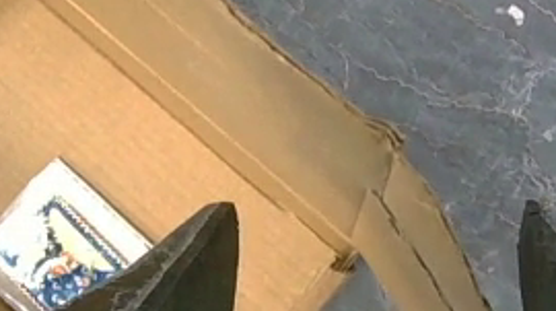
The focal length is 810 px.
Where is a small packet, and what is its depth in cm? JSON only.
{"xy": [58, 244], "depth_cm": 28.4}
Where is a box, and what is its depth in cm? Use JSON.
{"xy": [1, 27], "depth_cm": 29.7}
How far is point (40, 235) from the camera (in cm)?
28.5
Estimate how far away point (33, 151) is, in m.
0.29
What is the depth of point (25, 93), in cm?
29.4
